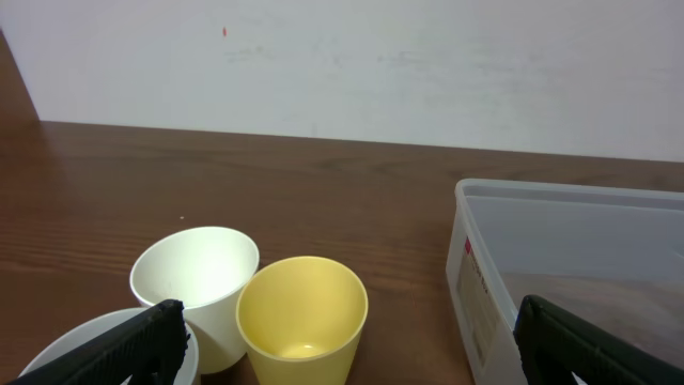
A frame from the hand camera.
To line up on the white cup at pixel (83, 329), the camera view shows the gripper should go down.
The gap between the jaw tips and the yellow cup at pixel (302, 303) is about 6.3 inches.
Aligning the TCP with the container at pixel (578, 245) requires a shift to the right.
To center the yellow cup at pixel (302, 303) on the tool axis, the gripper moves 1.1 inches to the left and 4.2 inches down.
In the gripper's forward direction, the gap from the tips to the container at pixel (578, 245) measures 8.1 inches.
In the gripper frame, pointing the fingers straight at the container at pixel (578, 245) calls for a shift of 8.9 inches to the right and 4.7 inches down.
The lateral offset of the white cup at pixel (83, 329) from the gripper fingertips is 5.3 inches to the left.
